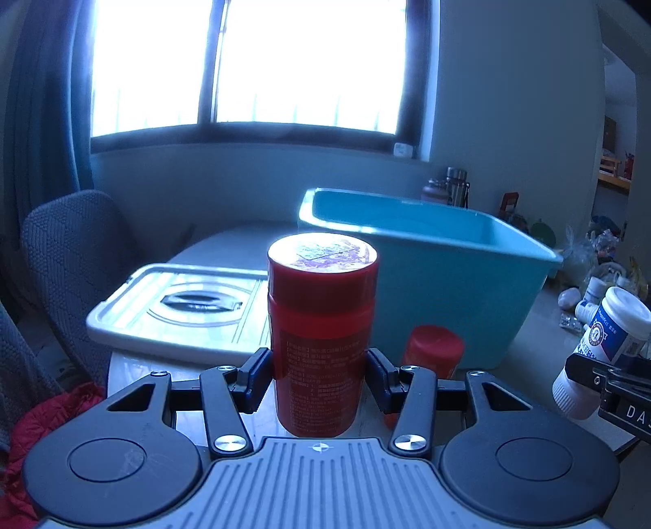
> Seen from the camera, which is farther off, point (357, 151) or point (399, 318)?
Point (357, 151)
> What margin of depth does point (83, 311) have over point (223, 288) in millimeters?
126 millimeters
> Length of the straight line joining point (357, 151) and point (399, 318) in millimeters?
686 millimeters
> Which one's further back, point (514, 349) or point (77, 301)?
Point (77, 301)
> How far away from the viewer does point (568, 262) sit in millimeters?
667 millimeters
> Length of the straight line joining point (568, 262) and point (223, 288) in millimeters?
879 millimeters
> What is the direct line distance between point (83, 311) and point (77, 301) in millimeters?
29 millimeters
